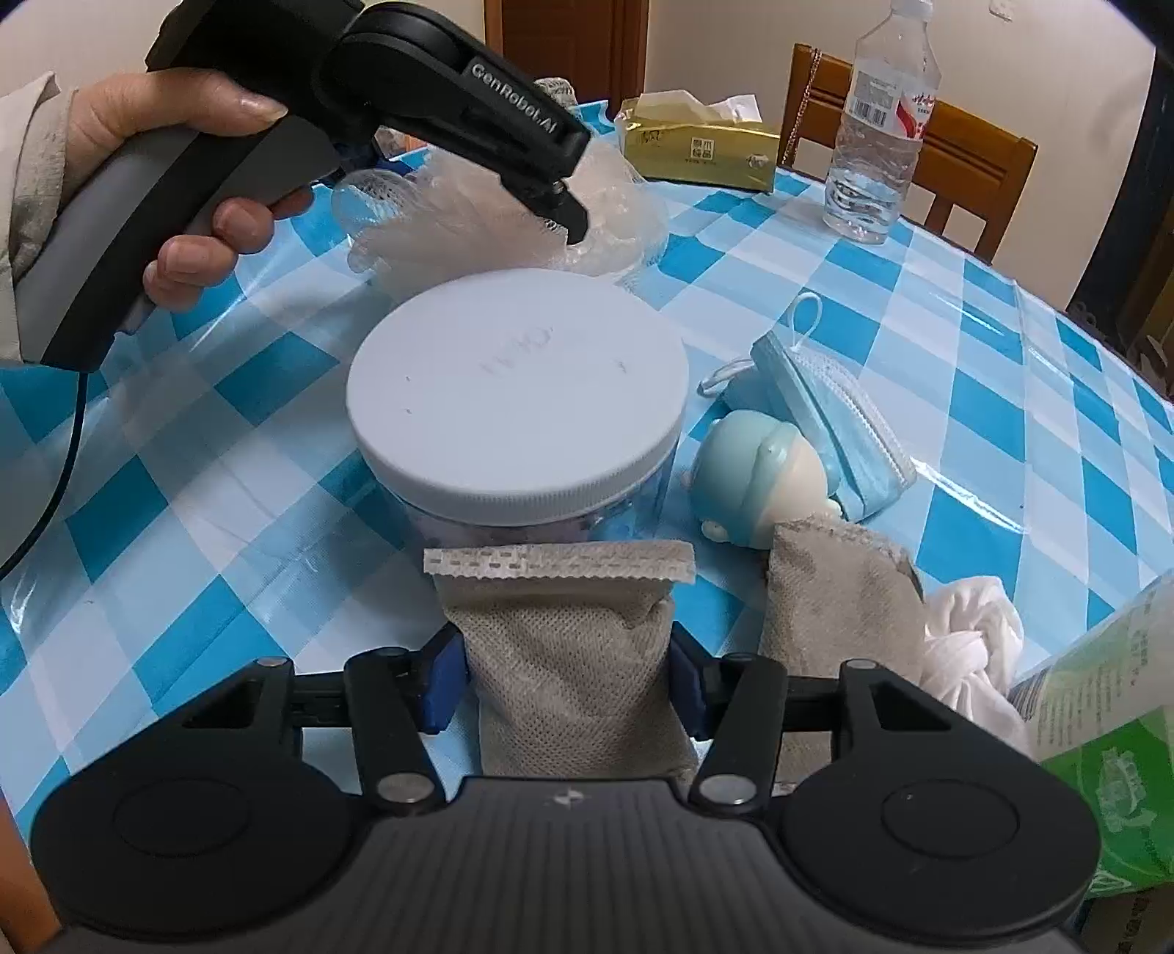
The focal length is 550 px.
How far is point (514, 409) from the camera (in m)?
0.134
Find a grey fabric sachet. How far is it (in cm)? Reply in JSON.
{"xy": [569, 660], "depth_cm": 13.1}
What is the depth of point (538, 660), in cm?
13.4
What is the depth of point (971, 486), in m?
0.212
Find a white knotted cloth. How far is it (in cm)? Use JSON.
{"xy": [968, 652], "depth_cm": 13.7}
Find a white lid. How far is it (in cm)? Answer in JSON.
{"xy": [517, 392], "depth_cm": 13.8}
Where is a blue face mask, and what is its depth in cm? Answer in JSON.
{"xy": [829, 410], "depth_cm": 19.5}
